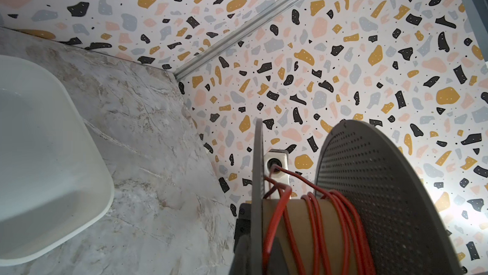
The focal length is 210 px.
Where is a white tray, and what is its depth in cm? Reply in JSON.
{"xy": [38, 183], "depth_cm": 31.9}
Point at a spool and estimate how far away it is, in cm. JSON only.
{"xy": [296, 206], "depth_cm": 13.2}
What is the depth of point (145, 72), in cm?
64.6
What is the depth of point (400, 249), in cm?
9.3
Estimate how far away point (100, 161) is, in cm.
35.0
